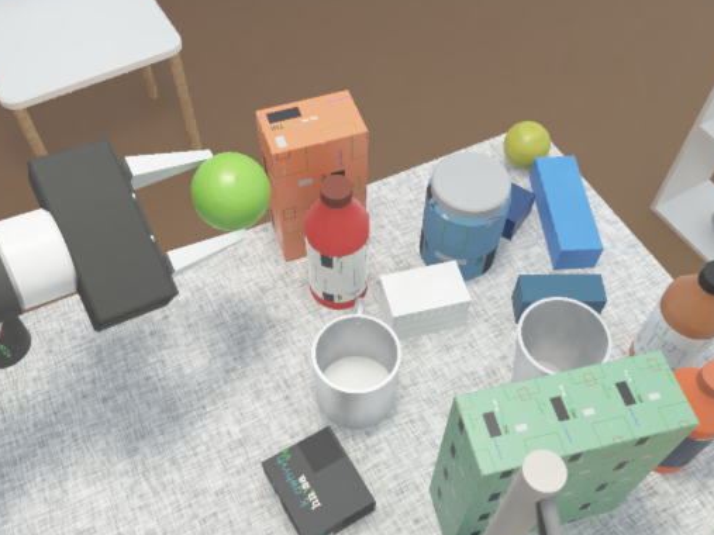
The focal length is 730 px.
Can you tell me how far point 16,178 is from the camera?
2143 mm

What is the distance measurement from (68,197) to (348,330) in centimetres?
29.2

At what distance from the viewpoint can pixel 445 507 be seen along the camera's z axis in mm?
615

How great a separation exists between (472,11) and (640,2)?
2.000 ft

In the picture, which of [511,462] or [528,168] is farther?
[528,168]

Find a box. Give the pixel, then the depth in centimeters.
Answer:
(309,158), 70.8 centimeters

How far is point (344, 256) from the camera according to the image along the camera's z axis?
714 millimetres

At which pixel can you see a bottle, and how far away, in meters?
(337,245), 0.699 meters

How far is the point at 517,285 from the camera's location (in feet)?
2.54

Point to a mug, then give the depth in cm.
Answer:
(357, 365), 74.9 cm

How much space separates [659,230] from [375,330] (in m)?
1.59

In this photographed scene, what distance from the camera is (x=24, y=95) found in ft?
5.49

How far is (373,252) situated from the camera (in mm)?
837

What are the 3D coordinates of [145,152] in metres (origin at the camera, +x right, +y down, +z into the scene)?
(-0.627, -0.340, 2.204)

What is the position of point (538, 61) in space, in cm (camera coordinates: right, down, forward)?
(60.5, -68.4, 245.7)

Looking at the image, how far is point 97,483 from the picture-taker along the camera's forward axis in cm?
68.0

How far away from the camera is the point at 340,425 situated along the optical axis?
714mm

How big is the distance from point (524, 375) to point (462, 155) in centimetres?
23.4
